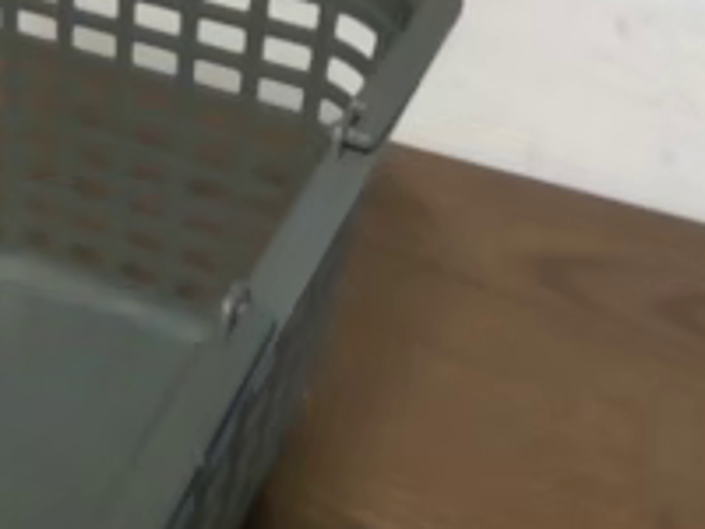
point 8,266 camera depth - 66.4 cm.
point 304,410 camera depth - 66.6 cm.
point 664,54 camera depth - 78.4 cm.
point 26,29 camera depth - 57.9 cm.
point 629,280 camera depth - 78.9 cm.
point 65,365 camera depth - 63.0 cm.
